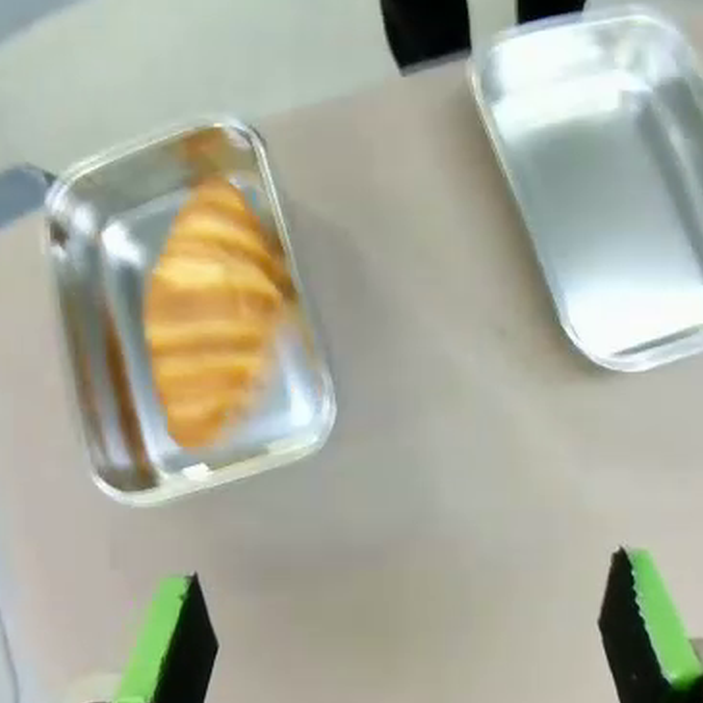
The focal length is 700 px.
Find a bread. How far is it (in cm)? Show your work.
Location: (218, 297)
Edge pixels: (174, 438), (245, 200)
Size in the image = √((245 − 174)² + (438 − 200)²) = 248 px
Actual size ≈ 13.0 cm
Depth = focal length × actual size / size in the image = 700 × 13.0 / 248 = 36.7 cm
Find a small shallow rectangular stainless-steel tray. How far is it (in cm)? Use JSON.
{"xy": [657, 241], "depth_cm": 35.8}
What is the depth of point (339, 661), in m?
0.358
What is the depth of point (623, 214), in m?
0.361
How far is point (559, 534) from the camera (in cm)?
35.0
